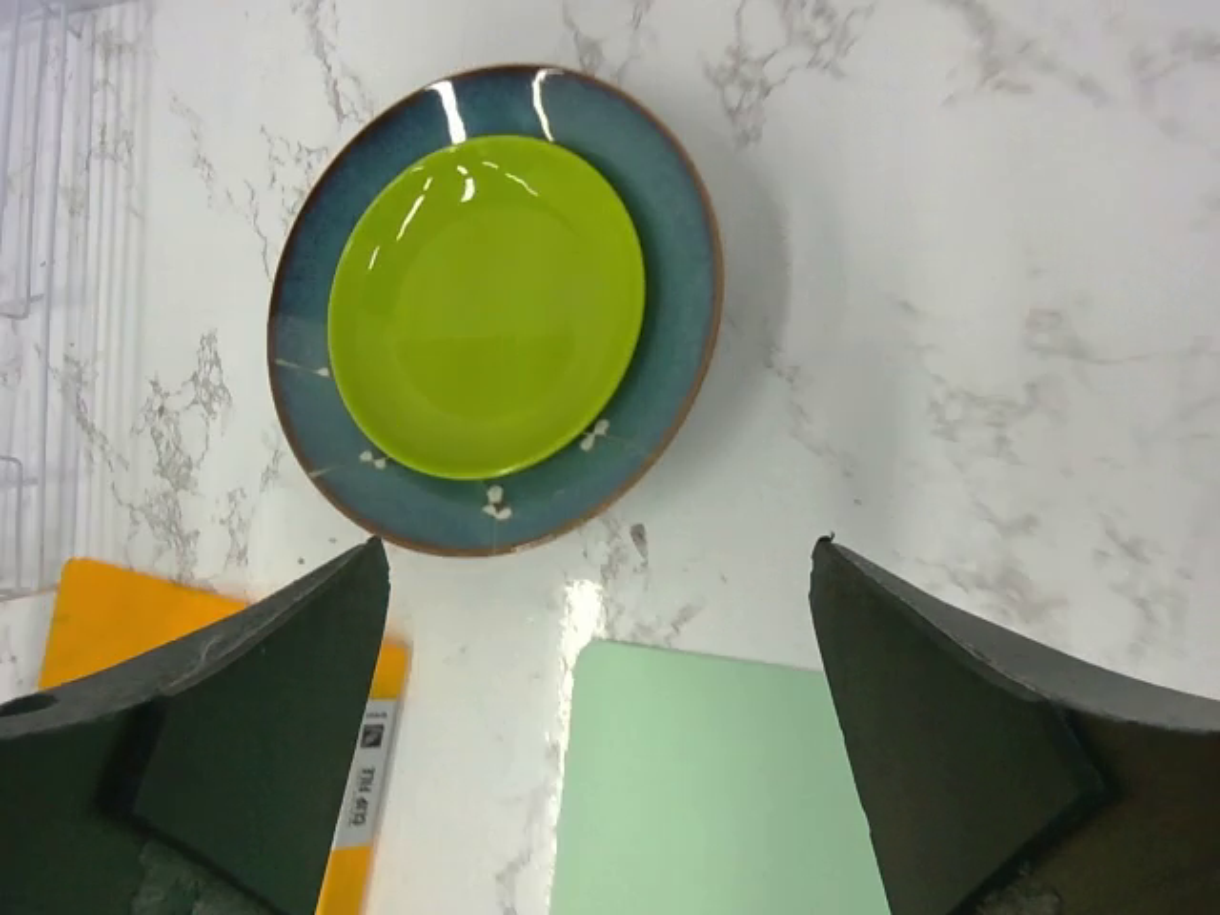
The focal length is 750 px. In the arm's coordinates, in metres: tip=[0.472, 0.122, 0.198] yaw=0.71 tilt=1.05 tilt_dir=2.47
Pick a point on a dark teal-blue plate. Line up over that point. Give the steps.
Dark teal-blue plate: at (569, 109)
Spot straight below the gripper: (732, 567)
Offset right in the picture ≈ -0.054 m
Offset up in the picture ≈ 0.194 m
Picture right, in the arm's axes = (cos(yaw), sin(yaw)) = (cos(0.71), sin(0.71)) = (0.758, 0.652)
Picture up, in the arm's axes = (-sin(yaw), cos(yaw)) = (-0.652, 0.758)
Move = offset right × picture right + offset up × picture up = -0.054 × (0.758, 0.652) + 0.194 × (-0.652, 0.758) = (-0.167, 0.112) m
Target = tip + move = (0.472, 0.122) + (-0.167, 0.112) = (0.305, 0.234) m
Length of the move = √((-0.167)² + 0.112²) = 0.201 m
Lined up to begin with (within 0.02 m)? 0.201 ≥ 0.02, so no
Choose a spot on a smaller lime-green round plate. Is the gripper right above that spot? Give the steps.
Smaller lime-green round plate: at (485, 319)
Spot straight below the gripper: (732, 567)
Offset right in the picture ≈ -0.105 m
Offset up in the picture ≈ 0.114 m
Picture right, in the arm's axes = (cos(yaw), sin(yaw)) = (cos(0.71), sin(0.71)) = (0.758, 0.652)
Picture up, in the arm's axes = (-sin(yaw), cos(yaw)) = (-0.652, 0.758)
Move = offset right × picture right + offset up × picture up = -0.105 × (0.758, 0.652) + 0.114 × (-0.652, 0.758) = (-0.154, 0.018) m
Target = tip + move = (0.472, 0.122) + (-0.154, 0.018) = (0.318, 0.140) m
Length of the move = √((-0.154)² + 0.018²) = 0.155 m
Lined up (within 0.02 m)? 0.155 ≥ 0.02, so no
